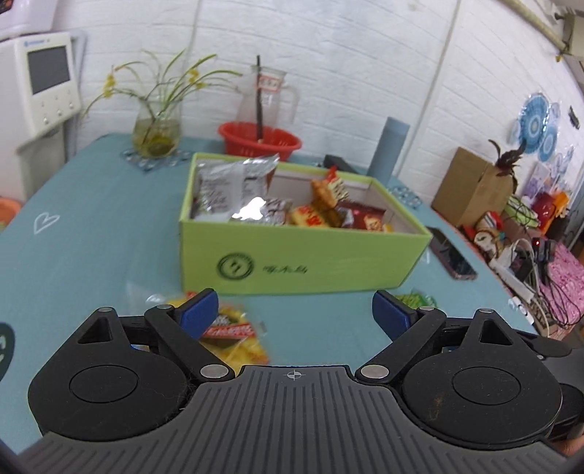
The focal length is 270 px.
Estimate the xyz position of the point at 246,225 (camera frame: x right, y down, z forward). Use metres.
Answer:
(-0.044, -0.003, 0.229)

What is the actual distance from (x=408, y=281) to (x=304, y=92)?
20.42 inches

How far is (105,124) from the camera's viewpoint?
1.765 feet

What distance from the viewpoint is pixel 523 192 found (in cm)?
108.1

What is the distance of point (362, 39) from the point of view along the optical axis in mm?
568

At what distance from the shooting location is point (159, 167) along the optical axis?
0.468 metres

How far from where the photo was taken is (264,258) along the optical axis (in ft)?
0.842

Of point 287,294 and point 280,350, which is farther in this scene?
point 287,294

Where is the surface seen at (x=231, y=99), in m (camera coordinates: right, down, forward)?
(-0.164, -0.319, 0.603)

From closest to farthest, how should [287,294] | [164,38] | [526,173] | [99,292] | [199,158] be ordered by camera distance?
[99,292] < [287,294] < [199,158] < [164,38] < [526,173]

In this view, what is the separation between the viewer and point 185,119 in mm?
604

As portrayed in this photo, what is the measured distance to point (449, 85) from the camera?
68.3cm

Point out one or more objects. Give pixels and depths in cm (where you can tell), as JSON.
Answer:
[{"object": "silver bag", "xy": [233, 182], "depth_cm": 27.0}, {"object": "green box", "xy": [299, 251], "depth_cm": 26.3}, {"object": "flower vase", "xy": [157, 124], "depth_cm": 46.9}, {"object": "red basin", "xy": [259, 142]}, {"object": "cardboard box", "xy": [471, 189], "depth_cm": 77.7}, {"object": "yellow bag", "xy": [233, 335], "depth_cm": 20.3}]

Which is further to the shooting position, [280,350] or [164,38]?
[164,38]

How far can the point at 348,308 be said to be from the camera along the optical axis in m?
0.305

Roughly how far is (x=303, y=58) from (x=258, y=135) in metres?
0.235

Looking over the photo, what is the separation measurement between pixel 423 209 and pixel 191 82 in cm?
62.1

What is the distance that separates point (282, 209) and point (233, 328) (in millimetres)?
152
